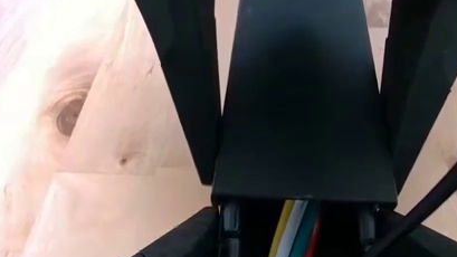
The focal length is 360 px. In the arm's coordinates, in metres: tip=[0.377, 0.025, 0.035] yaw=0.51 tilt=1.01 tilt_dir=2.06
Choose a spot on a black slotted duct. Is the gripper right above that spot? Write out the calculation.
Black slotted duct: at (229, 240)
Where the gripper would land: (304, 227)
Gap right in the image ≈ -0.021 m
Gap up in the image ≈ -0.008 m
Image right, in the arm's axes = (cos(yaw), sin(yaw)) = (cos(0.51), sin(0.51)) = (0.873, 0.488)
Image up, in the arm's axes = (-sin(yaw), cos(yaw)) = (-0.488, 0.873)
Move = gap right * image right + gap up * image up = -0.021 * (0.873, 0.488) + (-0.008) * (-0.488, 0.873) = (-0.014, -0.017) m
New position = tip + move = (0.377, 0.025) + (-0.014, -0.017) = (0.363, 0.008) m
Length of the move = sqrt((-0.014)^2 + (-0.017)^2) = 0.022 m
Lined up (within 0.02 m)? 0.022 >= 0.02, so no
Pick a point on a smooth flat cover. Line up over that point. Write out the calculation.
Smooth flat cover: at (302, 84)
Where the gripper would land: (304, 227)
Gap right in the image ≈ -0.001 m
Gap up in the image ≈ 0.044 m
Image right, in the arm's axes = (cos(yaw), sin(yaw)) = (cos(0.51), sin(0.51)) = (0.873, 0.488)
Image up, in the arm's axes = (-sin(yaw), cos(yaw)) = (-0.488, 0.873)
Move = gap right * image right + gap up * image up = -0.001 * (0.873, 0.488) + 0.044 * (-0.488, 0.873) = (-0.022, 0.038) m
New position = tip + move = (0.377, 0.025) + (-0.022, 0.038) = (0.355, 0.063) m
Length of the move = sqrt((-0.022)^2 + 0.038^2) = 0.044 m
Lined up to begin with (within 0.02 m)? 0.044 >= 0.02, so no
